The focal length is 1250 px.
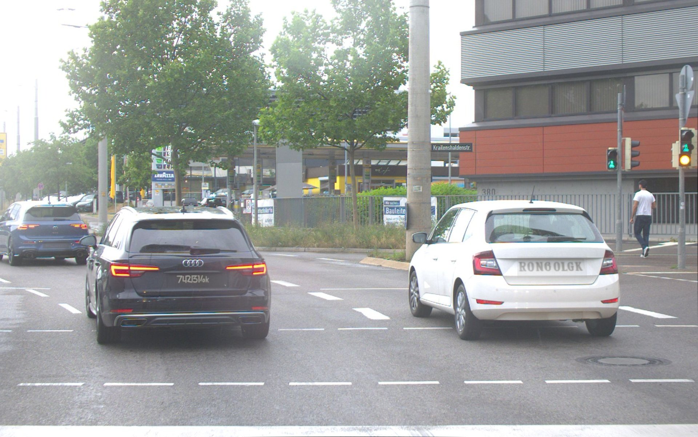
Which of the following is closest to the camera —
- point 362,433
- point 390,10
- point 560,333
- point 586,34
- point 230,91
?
point 362,433

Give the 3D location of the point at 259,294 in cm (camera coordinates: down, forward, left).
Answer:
(77, 1197, 84)

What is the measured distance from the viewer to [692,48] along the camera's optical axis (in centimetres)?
4489

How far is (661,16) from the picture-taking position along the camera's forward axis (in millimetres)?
45769

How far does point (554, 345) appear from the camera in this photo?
12581 mm

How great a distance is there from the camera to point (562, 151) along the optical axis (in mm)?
48878

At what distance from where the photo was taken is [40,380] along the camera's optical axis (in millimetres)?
10520

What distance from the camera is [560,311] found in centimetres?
1219

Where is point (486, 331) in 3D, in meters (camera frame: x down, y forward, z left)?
(1.16, 12.38, -1.39)

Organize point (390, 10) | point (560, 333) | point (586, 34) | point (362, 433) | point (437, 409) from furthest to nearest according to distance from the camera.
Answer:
point (586, 34) > point (390, 10) > point (560, 333) > point (437, 409) > point (362, 433)

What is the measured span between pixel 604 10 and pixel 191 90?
54.1 ft

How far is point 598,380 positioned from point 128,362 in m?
4.37

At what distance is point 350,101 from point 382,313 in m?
20.2

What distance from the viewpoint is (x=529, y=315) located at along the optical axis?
40.0 ft

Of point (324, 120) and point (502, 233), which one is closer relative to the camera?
point (502, 233)

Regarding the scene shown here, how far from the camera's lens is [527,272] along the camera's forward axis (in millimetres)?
12290

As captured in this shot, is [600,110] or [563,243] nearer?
[563,243]

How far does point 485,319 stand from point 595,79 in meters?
37.5

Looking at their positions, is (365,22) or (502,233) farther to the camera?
(365,22)

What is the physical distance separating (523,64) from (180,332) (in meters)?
40.0

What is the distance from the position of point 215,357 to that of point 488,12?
138ft

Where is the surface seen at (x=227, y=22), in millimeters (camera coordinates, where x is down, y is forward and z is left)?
(-6964, 45549, 4349)

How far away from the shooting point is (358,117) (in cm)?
3684
